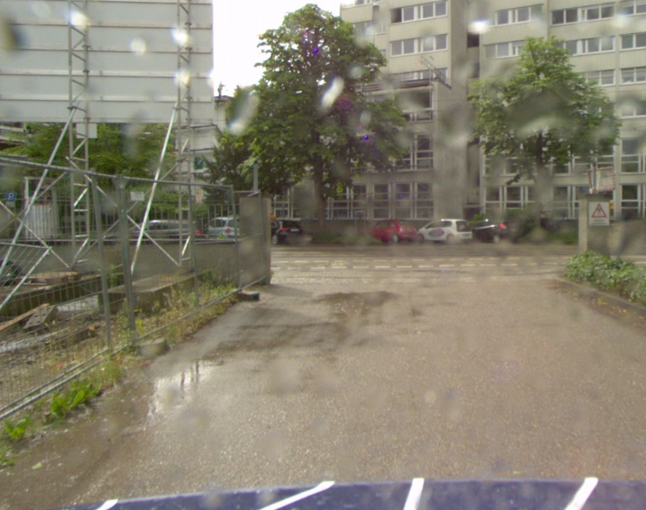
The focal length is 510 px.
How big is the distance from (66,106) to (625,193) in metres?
39.9

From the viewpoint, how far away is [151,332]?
725 cm

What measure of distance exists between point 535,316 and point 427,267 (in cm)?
921

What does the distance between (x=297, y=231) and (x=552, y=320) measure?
23512 mm

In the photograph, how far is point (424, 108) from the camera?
4369cm

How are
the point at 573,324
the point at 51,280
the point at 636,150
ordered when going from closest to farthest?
the point at 573,324
the point at 51,280
the point at 636,150

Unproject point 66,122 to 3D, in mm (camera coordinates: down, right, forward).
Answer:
(-2516, -4630, 10549)

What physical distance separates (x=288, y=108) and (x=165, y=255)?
19.8 meters

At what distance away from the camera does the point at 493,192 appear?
4483 cm

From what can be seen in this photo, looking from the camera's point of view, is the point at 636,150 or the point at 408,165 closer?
the point at 408,165

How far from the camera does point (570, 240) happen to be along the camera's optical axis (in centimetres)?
2785

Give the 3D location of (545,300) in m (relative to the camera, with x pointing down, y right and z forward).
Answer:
(0.84, 4.05, 8.74)

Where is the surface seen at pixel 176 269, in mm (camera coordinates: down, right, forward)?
(264, -2796, 11105)

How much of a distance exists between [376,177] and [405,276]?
26.1 metres

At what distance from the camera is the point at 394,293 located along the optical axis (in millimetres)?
10681

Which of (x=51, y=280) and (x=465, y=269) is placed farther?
(x=465, y=269)

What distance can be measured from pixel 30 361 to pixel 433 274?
1045 cm

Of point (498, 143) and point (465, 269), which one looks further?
point (498, 143)

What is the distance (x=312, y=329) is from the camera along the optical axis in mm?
7642

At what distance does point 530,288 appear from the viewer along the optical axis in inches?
407

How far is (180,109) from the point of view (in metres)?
10.9

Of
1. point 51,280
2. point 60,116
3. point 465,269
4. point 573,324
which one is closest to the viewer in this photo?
point 573,324

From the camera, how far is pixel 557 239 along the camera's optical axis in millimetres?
28736
